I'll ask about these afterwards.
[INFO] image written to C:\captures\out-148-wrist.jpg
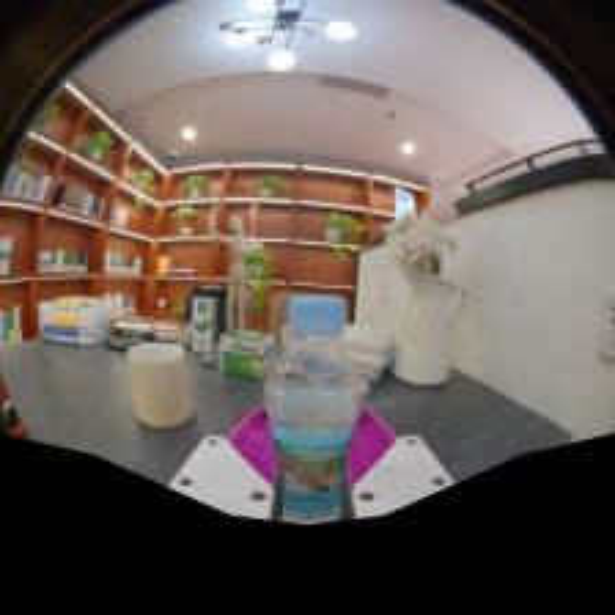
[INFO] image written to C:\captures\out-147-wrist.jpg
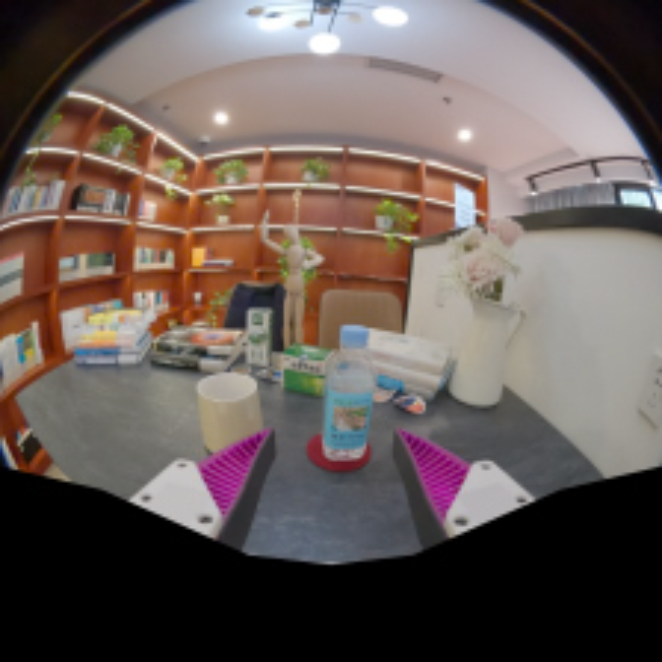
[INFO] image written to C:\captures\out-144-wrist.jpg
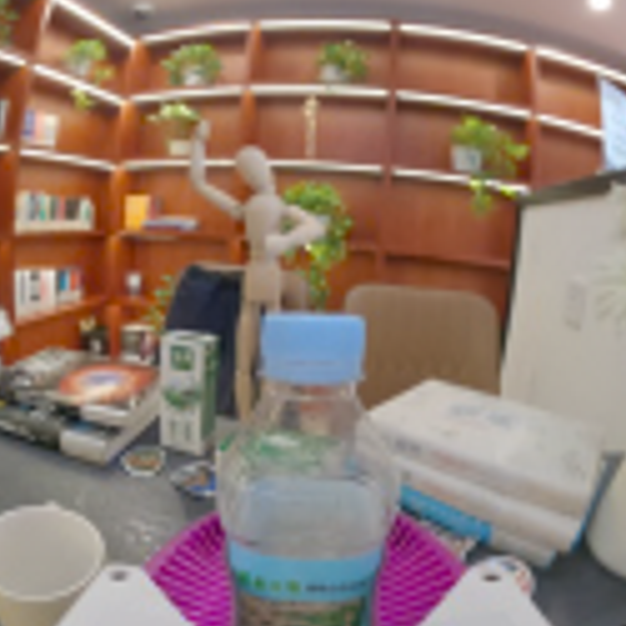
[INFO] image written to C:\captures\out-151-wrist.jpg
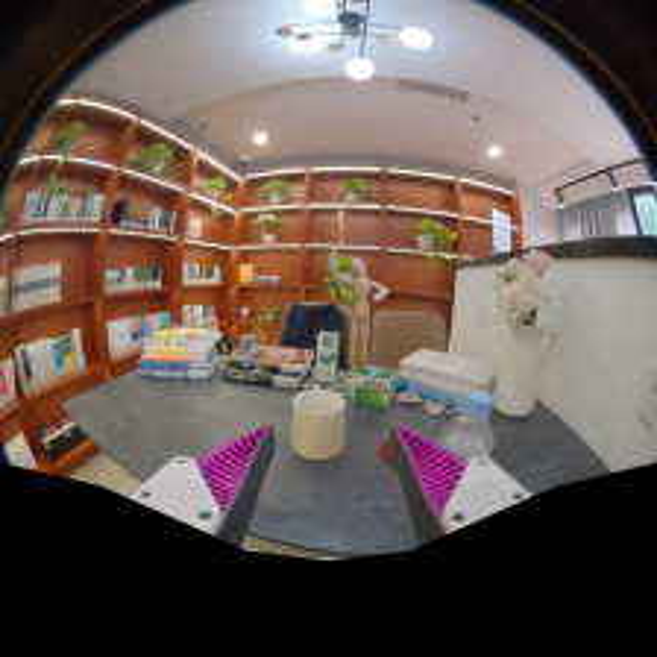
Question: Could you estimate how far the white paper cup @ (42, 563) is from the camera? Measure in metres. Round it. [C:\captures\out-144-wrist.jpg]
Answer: 0.2 m

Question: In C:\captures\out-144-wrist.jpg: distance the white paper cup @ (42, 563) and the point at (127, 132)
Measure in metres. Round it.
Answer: 2.7 m

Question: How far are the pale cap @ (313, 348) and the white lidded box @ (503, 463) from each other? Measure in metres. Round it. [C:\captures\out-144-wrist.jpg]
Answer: 0.3 m

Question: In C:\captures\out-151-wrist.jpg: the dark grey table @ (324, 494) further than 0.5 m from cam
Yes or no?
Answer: no

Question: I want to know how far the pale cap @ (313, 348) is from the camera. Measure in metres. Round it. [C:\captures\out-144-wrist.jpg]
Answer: 0.1 m

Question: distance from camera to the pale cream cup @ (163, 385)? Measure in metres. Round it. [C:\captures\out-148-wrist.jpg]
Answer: 0.2 m

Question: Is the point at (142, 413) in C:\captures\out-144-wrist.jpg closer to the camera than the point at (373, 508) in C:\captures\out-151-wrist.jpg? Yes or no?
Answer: no

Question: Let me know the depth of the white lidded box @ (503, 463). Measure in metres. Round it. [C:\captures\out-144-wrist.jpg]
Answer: 0.3 m

